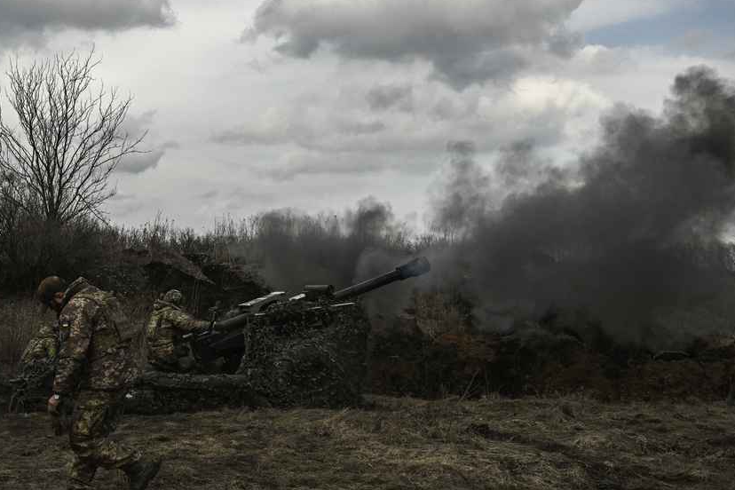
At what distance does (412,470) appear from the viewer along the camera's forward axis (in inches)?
270

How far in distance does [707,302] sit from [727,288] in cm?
65

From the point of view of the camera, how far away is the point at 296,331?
1001cm

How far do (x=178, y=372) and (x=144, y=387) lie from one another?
37.0 inches

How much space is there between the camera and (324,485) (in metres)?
6.40

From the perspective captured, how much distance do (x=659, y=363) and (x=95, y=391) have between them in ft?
34.7

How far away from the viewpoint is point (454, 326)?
16.7m

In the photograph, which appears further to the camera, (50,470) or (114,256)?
(114,256)

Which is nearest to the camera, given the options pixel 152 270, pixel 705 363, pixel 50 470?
pixel 50 470

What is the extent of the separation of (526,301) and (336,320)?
744 cm

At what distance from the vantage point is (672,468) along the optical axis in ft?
24.1

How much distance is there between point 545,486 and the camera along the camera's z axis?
21.3 ft

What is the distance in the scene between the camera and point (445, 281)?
17471mm

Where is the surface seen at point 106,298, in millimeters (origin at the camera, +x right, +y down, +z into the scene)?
(-1930, 398, 5789)

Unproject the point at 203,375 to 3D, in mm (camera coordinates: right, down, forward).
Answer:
(-2154, 1722, 10289)

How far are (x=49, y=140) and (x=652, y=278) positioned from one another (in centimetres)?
1608

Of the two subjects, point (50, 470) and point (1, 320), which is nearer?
point (50, 470)

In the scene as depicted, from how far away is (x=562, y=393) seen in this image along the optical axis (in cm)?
1294

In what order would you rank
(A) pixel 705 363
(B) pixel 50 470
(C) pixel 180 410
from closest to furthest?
(B) pixel 50 470, (C) pixel 180 410, (A) pixel 705 363

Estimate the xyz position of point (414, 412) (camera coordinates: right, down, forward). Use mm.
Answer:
(594, 2094, 9817)

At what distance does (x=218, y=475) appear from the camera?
666 cm

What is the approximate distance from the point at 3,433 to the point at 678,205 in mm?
12667
